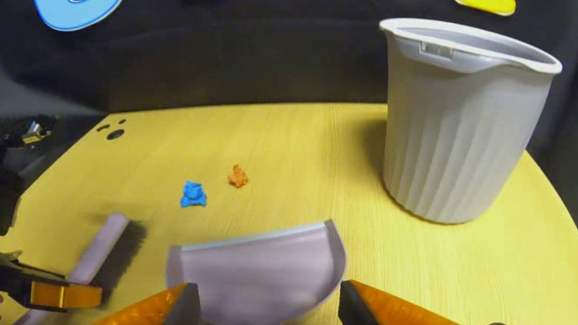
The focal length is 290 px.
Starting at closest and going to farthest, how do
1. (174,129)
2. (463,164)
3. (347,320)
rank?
1. (347,320)
2. (463,164)
3. (174,129)

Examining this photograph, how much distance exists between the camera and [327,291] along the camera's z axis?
0.893ft

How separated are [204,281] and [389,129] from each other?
311 mm

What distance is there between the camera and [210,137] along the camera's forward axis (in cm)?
58.0

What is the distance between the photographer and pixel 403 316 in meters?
0.099

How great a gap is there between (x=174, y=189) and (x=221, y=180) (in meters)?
0.083

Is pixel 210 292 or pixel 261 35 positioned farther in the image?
pixel 261 35

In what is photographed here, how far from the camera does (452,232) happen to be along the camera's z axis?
326 mm

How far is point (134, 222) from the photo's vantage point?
38.4 centimetres

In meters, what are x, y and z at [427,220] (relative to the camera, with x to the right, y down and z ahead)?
(0.195, 0.090, 0.352)

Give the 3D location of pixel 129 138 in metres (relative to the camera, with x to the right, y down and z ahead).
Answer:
(-0.391, -0.069, 0.615)

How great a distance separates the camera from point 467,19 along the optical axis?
1.336 ft

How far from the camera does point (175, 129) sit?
0.632 m

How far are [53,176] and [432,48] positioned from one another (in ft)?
2.535

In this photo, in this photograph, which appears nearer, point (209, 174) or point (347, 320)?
point (347, 320)

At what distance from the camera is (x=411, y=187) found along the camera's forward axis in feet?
1.097

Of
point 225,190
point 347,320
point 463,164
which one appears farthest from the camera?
point 225,190

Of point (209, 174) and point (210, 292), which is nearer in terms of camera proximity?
point (210, 292)

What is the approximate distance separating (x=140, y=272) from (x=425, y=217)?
1.276 ft

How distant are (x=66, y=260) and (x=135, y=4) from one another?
57.9 cm

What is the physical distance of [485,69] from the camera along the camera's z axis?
0.178 m

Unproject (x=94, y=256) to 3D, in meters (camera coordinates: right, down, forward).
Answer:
(-0.238, 0.133, 0.270)

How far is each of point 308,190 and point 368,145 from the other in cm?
17.3
